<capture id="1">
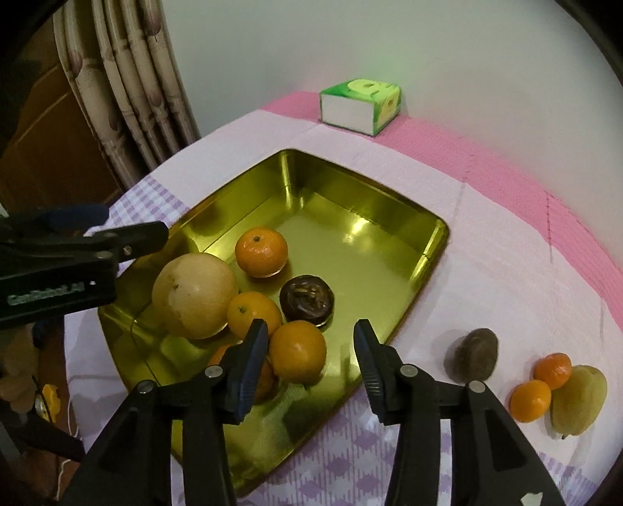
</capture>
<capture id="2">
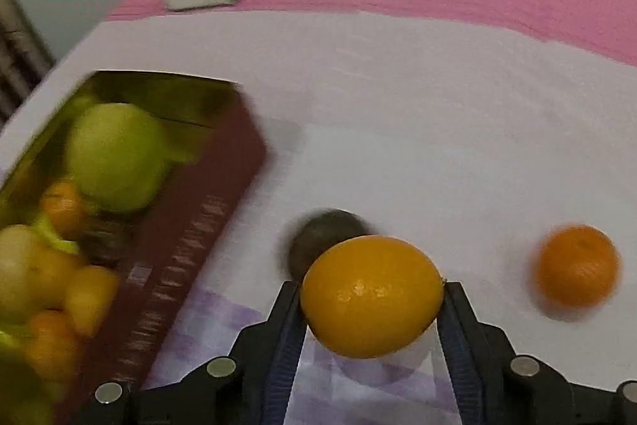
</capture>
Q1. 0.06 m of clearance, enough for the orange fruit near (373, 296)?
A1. Yes

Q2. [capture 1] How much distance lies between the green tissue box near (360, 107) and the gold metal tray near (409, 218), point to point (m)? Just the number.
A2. 0.218

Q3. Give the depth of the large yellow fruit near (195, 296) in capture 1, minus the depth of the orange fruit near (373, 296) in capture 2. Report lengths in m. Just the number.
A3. 0.048

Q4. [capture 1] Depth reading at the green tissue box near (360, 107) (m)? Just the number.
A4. 0.287

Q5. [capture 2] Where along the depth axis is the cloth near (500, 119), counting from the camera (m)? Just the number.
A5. 0.219

